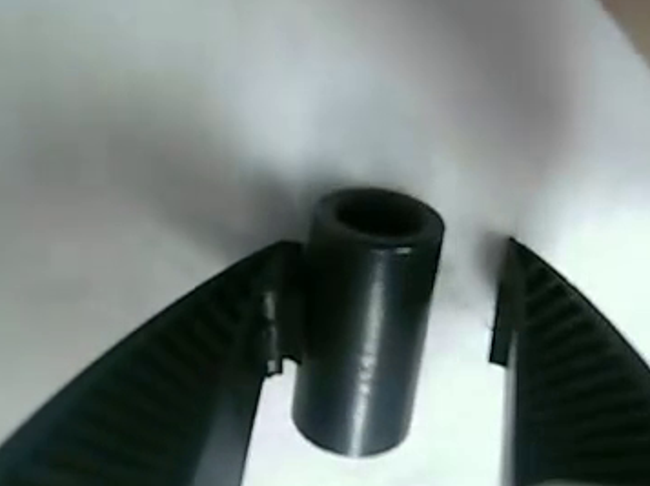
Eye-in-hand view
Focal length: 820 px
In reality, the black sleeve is 0.019m wide.
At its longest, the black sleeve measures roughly 0.043m.
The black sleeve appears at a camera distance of 0.122m.
